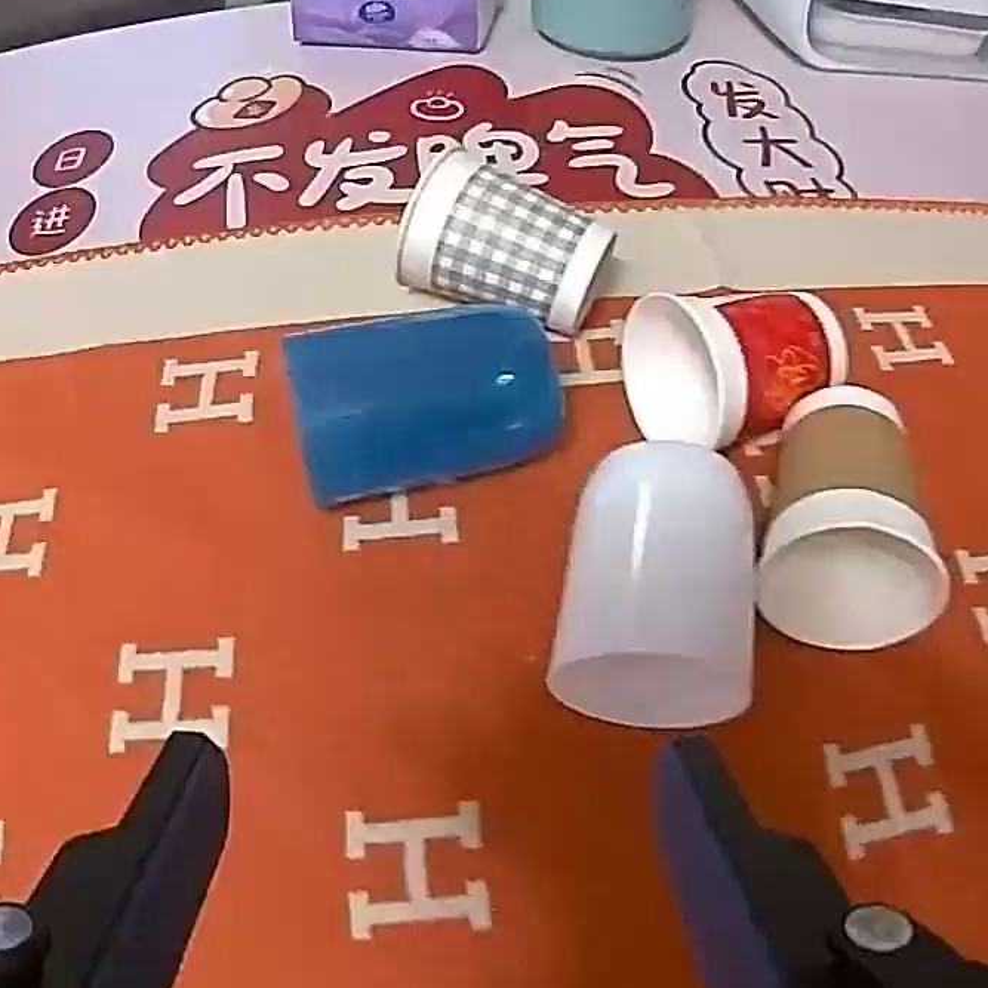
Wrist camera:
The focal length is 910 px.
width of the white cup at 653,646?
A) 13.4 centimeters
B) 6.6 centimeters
B

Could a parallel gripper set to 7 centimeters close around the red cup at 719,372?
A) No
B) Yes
B

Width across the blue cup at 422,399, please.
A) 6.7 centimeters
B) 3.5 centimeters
A

